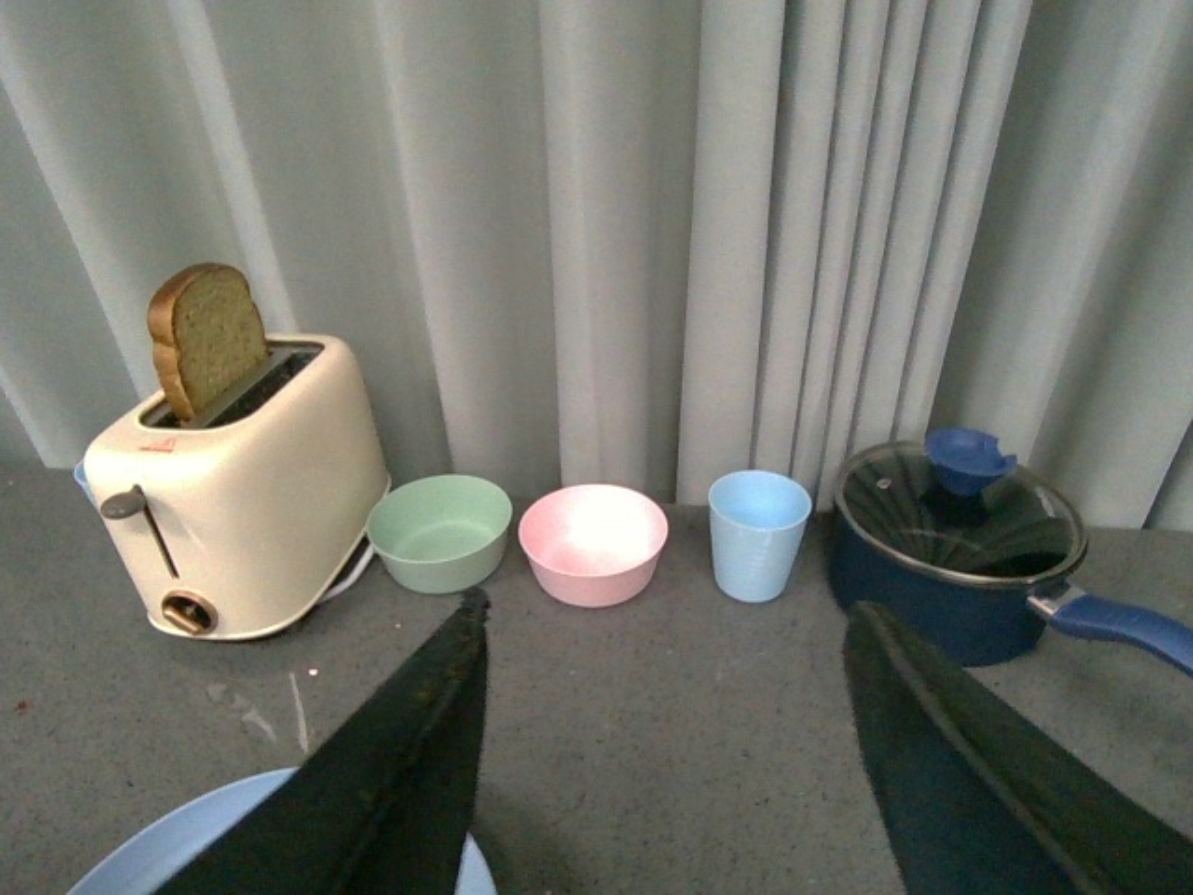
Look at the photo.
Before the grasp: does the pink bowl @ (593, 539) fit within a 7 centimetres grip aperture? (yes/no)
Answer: No.
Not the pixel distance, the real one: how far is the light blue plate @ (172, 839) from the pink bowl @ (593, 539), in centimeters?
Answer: Measured point to point, the light blue plate @ (172, 839) and the pink bowl @ (593, 539) are 34.8 centimetres apart.
